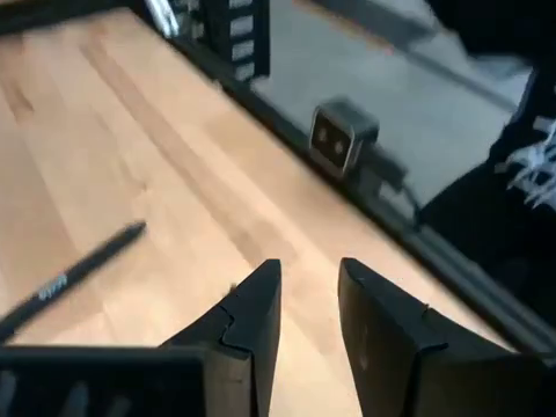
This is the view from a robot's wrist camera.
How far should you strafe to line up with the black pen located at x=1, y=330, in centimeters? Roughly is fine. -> left 17 cm
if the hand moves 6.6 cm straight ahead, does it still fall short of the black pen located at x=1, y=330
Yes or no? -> yes
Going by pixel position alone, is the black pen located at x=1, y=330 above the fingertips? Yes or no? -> no
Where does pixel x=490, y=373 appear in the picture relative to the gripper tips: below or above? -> below
